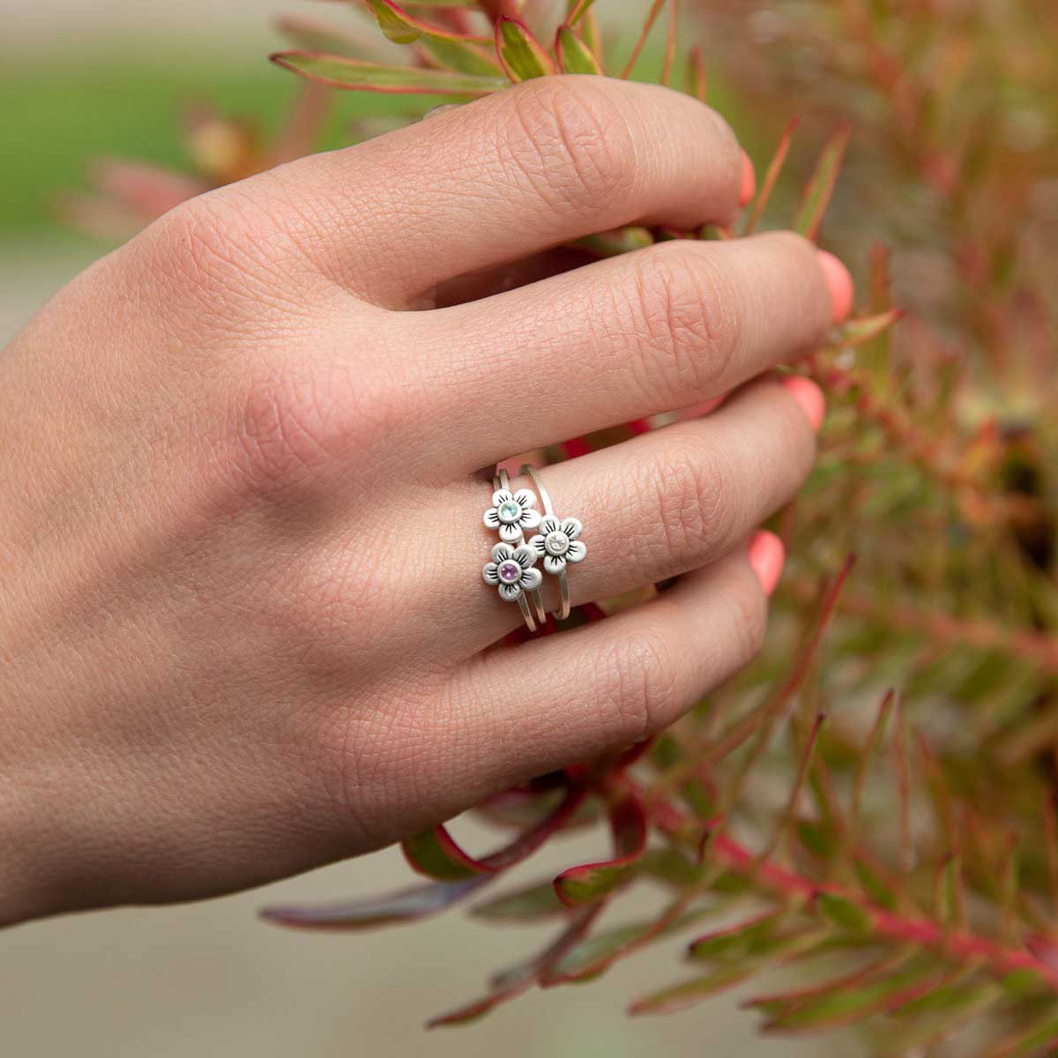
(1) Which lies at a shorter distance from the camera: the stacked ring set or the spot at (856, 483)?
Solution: The stacked ring set
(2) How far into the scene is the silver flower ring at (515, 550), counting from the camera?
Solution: 18.9 cm
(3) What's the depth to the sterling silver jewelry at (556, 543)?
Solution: 19.1 cm
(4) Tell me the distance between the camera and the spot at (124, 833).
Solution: 20.6 cm
